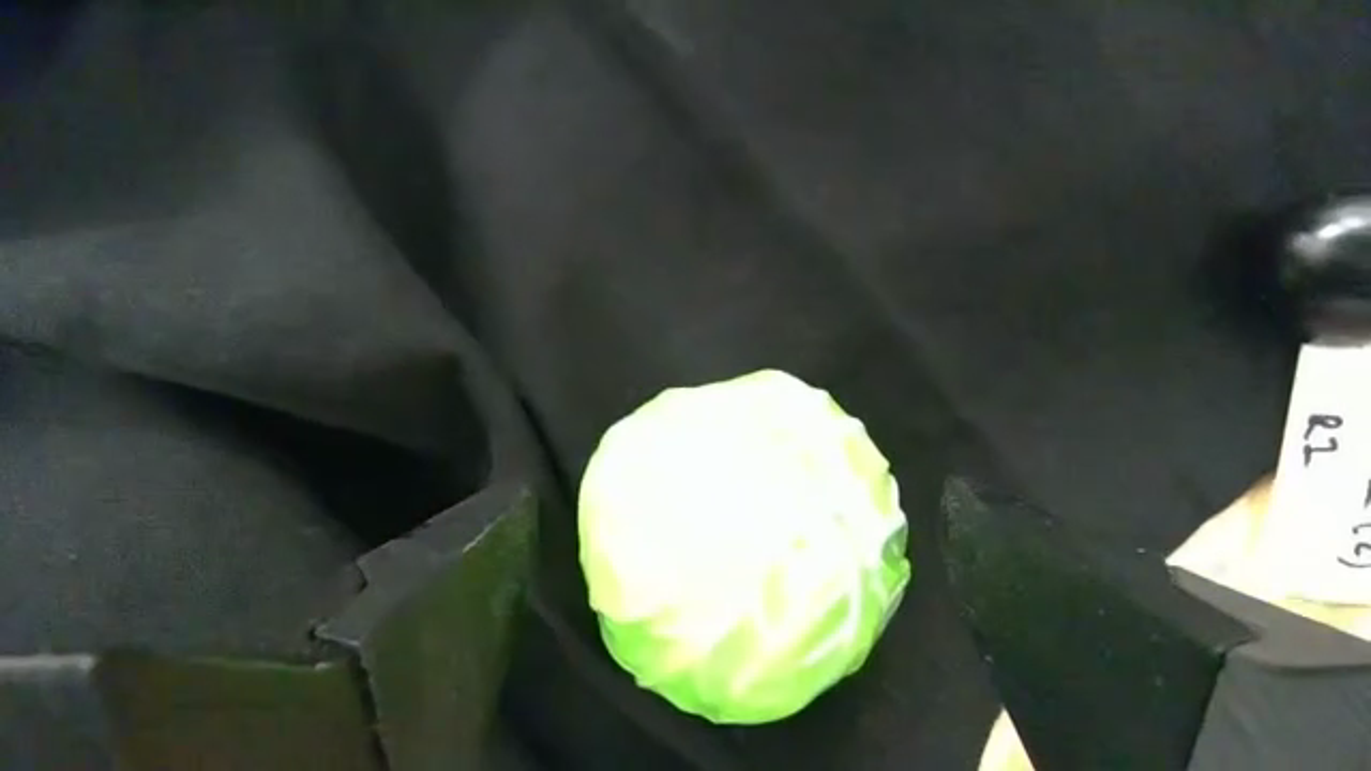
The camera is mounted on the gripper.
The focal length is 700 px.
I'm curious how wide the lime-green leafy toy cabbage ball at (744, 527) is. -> 4.5 centimeters.
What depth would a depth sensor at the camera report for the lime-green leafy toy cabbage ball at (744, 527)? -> 8.8 centimeters.
